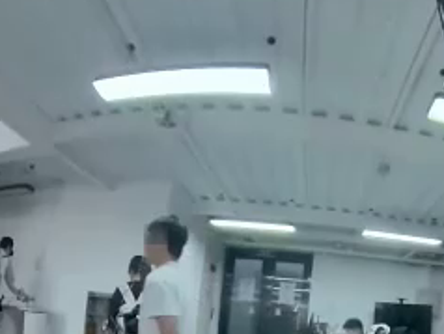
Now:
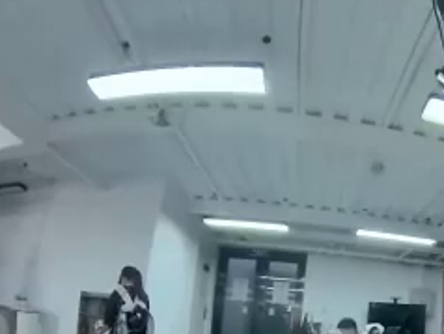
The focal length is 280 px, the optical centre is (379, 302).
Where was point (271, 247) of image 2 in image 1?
[277, 247]
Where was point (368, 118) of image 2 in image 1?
[374, 119]
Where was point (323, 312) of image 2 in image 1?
[329, 312]
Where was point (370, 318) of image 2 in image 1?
[376, 318]
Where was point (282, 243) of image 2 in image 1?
[288, 244]
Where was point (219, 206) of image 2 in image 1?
[225, 207]
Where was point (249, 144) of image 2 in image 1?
[255, 145]
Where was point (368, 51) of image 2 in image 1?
[373, 51]
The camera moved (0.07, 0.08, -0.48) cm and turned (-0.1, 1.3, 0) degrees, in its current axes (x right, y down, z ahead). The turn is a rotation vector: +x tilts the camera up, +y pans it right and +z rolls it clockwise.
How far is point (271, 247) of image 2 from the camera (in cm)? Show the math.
Match in image 1: (277, 247)
Lens distortion: too large to triangulate
Estimated depth ≈ 507.5 cm
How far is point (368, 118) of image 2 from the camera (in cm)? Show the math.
Match in image 1: (374, 119)
Lens distortion: too large to triangulate
Estimated depth ≈ 216.9 cm
